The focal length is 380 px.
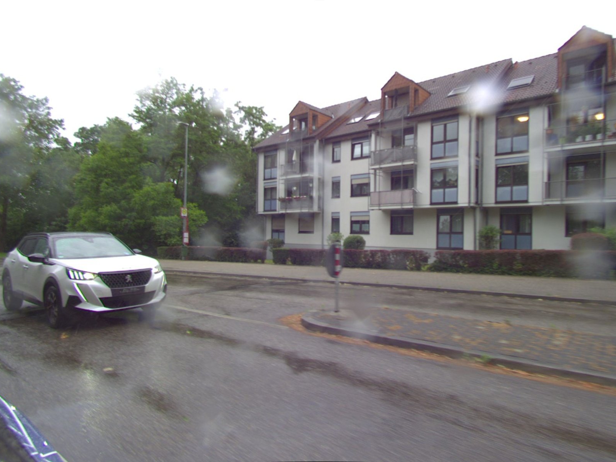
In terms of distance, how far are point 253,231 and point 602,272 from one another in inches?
1289

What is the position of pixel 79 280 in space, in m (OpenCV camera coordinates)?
(-3.65, 0.77, 6.31)

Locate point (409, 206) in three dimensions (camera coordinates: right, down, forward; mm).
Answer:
(6303, -1483, 23678)

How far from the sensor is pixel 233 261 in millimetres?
23049

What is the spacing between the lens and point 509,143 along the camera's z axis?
2129 centimetres

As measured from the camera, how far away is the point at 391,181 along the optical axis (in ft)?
86.4

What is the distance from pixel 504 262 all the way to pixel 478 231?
852 centimetres

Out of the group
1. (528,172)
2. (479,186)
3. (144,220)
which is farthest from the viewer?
(144,220)

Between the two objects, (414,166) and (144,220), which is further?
(144,220)

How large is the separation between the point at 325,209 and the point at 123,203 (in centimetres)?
2024

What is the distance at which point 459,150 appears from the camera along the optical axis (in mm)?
22042

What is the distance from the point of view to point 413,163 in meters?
23.6

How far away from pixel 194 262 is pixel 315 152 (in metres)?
12.6

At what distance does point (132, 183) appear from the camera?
31.2 metres

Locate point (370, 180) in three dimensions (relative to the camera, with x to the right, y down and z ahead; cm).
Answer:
(451, -353, 2736)

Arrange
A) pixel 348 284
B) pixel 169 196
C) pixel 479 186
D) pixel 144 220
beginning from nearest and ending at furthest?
pixel 348 284 < pixel 479 186 < pixel 169 196 < pixel 144 220

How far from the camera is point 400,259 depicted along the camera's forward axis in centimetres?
1676

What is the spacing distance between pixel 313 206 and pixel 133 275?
915 inches

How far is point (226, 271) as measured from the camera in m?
16.8

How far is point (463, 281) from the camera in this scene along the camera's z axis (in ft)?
38.2

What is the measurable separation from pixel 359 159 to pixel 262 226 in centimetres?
1647

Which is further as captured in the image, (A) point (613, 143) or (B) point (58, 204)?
(B) point (58, 204)

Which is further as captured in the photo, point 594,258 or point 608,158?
point 608,158
